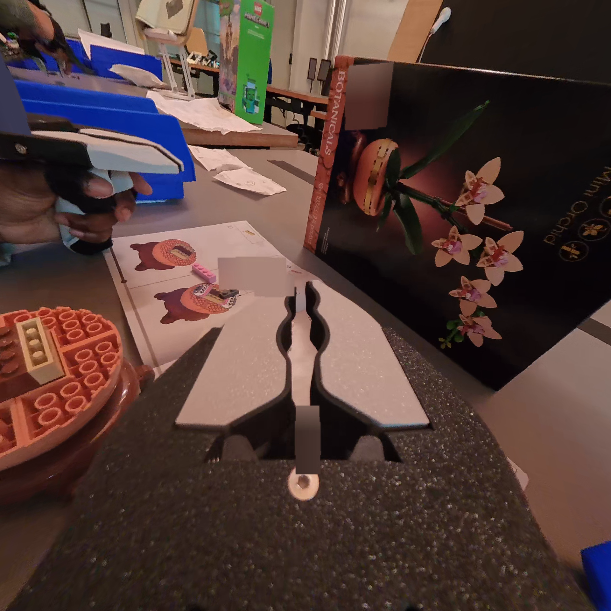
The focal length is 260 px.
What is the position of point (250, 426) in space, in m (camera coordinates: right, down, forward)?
(-0.014, 0.031, 0.066)

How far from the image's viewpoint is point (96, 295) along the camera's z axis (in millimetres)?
222

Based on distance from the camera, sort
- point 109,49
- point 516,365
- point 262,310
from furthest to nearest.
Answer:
point 109,49 > point 516,365 > point 262,310

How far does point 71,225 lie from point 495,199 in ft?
1.122

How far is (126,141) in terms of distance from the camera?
202 millimetres

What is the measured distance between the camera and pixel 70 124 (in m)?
0.211

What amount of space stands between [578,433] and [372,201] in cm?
25.0

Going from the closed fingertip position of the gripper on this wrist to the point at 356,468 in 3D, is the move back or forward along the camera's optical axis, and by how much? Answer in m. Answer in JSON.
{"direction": "back", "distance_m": 0.092}

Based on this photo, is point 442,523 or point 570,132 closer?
point 442,523

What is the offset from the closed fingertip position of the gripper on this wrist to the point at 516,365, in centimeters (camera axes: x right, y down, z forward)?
(16.1, 5.6, 5.0)

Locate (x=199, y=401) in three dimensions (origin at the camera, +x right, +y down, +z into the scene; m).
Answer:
(-0.028, 0.026, 0.068)

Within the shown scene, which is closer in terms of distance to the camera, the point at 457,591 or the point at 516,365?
the point at 457,591

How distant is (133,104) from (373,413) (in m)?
0.599

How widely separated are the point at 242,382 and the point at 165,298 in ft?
0.625

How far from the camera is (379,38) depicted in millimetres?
3999

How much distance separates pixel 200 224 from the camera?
0.345m

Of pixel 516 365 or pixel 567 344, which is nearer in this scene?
pixel 516 365

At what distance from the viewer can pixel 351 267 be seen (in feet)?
0.965

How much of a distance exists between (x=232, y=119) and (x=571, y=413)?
0.895 m

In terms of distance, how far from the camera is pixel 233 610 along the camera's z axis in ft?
0.119

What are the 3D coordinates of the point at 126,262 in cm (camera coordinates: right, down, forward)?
(-18.3, -4.4, 26.2)

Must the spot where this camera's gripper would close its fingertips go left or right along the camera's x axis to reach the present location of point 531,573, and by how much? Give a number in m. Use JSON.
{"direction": "right", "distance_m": 0.038}

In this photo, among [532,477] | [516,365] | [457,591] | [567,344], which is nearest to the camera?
[457,591]

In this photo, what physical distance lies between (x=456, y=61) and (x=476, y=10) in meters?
0.039

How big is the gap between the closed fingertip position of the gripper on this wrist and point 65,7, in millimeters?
7473

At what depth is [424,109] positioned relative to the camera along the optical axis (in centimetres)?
18.7

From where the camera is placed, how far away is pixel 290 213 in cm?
42.5
